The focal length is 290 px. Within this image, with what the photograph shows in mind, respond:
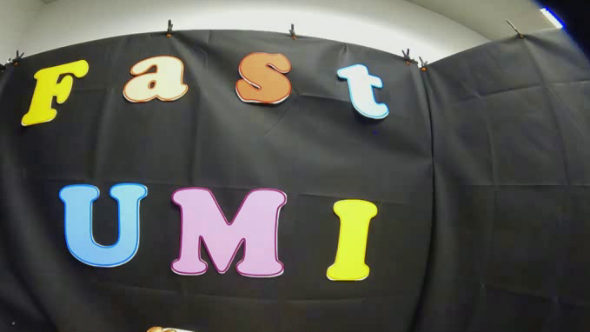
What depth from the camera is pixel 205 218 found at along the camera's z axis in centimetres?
82.8

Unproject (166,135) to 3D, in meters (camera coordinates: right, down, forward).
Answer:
(-0.415, -0.130, 0.854)

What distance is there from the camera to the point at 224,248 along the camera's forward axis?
0.819 metres

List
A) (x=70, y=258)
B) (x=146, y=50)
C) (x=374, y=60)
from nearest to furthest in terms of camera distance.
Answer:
1. (x=70, y=258)
2. (x=146, y=50)
3. (x=374, y=60)

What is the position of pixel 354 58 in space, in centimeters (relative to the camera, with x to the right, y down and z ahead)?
(29.7, -56.0, 117.6)

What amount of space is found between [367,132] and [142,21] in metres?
1.069

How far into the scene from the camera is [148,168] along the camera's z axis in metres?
0.804

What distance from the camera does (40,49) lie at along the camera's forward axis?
0.744 meters

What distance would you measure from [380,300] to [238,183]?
700 mm

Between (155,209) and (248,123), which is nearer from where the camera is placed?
(155,209)

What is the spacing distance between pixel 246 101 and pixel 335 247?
654 mm

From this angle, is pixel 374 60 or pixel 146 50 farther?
pixel 374 60

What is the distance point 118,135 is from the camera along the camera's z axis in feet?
2.565

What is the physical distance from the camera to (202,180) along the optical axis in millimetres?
860

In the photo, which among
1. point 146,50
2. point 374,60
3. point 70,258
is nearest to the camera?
point 70,258

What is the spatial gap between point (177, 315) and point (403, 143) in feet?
3.651

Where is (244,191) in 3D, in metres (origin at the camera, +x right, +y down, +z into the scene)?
(-0.161, 0.093, 0.881)

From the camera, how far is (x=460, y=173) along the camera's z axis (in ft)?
3.242

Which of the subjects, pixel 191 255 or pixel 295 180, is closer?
pixel 191 255

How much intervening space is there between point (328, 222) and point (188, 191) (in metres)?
0.478

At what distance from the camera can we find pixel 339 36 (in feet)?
4.145

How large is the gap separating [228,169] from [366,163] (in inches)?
19.56

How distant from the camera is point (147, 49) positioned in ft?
2.936
